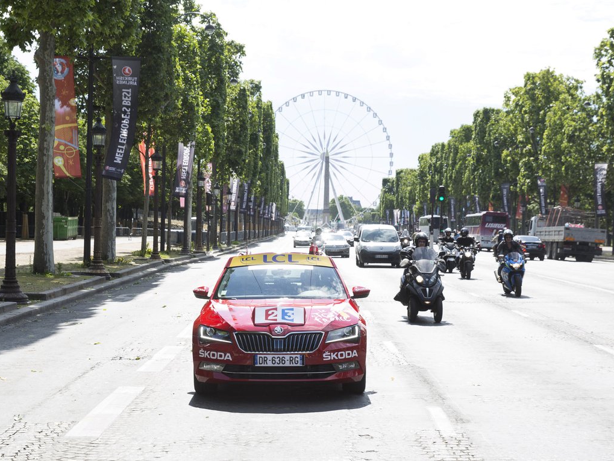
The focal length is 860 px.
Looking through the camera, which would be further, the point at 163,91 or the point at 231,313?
the point at 163,91

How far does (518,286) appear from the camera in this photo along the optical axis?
69.6ft

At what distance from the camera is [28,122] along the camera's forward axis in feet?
205

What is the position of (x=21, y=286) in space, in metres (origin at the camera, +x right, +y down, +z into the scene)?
(-6.40, 1.27, 19.33)

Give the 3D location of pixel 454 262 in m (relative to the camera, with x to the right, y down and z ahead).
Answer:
(5.50, 1.20, 32.12)

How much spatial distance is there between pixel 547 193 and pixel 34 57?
57.3 m

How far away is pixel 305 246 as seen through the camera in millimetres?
70500

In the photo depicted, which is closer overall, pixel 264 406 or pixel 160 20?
pixel 264 406

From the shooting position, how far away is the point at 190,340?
12.2m

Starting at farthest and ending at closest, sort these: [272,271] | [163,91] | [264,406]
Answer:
[163,91] > [272,271] > [264,406]

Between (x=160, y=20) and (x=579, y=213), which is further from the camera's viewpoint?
(x=579, y=213)

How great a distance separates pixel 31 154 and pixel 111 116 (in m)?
33.8

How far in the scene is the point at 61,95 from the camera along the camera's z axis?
2603 centimetres

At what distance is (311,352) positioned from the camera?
25.1 feet

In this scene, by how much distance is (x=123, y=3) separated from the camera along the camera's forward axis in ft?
77.0

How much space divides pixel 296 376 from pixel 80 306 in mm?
11213

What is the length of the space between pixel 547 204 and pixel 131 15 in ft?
176

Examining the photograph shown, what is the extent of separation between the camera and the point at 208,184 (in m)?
61.5

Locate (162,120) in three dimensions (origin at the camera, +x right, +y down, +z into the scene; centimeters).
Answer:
(-659, -501, 3922)

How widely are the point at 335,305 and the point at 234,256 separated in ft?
6.78

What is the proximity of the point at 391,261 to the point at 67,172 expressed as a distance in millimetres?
15763

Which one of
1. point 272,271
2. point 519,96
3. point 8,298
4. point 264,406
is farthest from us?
point 519,96

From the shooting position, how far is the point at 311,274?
9.36 m
